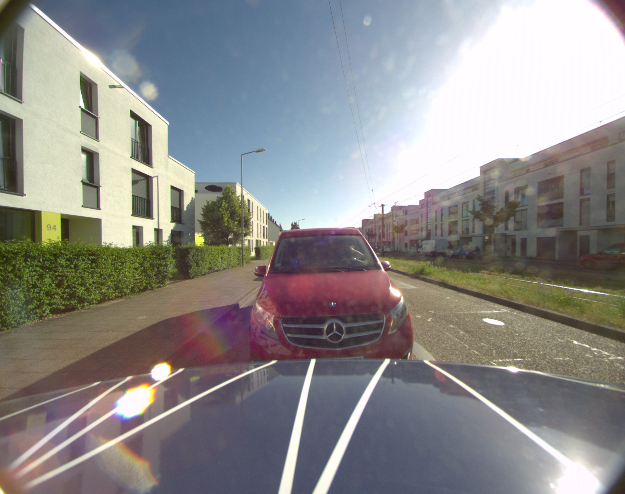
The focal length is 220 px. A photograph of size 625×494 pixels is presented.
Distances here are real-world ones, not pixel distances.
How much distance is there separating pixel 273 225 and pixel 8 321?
5909 cm

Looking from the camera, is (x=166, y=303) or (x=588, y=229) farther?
(x=588, y=229)

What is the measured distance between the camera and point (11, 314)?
3765 millimetres

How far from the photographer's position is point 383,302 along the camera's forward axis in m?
2.47

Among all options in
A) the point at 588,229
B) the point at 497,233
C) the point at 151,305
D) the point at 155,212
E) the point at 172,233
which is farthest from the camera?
the point at 497,233

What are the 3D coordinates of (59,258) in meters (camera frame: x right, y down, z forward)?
(-5.22, 0.19, 4.51)

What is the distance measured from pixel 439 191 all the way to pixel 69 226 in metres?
51.9

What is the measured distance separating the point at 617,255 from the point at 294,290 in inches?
810

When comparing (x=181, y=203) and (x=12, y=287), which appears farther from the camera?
(x=181, y=203)

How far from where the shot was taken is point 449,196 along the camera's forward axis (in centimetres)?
4377

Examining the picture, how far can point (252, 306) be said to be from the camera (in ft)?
8.30

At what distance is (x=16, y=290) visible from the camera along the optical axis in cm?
386

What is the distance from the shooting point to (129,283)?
6347 mm

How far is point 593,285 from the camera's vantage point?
8.66m

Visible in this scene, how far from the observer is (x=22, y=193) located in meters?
6.72

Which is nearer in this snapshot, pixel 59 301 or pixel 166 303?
pixel 59 301

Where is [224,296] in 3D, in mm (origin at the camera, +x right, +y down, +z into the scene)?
(-2889, 1528, 7092)

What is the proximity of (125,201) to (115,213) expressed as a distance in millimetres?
850

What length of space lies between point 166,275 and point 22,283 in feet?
12.4

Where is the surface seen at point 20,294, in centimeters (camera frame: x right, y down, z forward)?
(-524, 81, 392)

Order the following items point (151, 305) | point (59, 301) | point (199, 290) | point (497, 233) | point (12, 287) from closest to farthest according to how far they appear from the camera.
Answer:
point (12, 287) → point (59, 301) → point (151, 305) → point (199, 290) → point (497, 233)

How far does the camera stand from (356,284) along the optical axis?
9.27 feet

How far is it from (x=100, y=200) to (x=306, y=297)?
11410 mm
